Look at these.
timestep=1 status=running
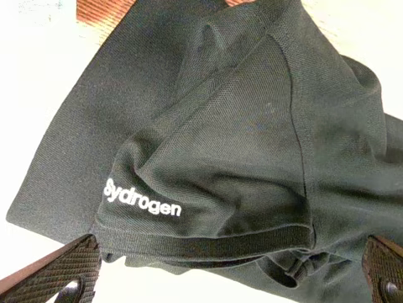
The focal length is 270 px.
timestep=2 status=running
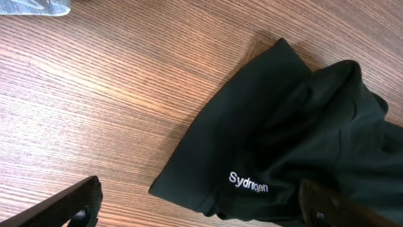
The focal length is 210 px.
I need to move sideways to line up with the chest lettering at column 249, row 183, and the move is 5cm to the right.
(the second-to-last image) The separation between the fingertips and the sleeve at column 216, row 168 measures 10cm.
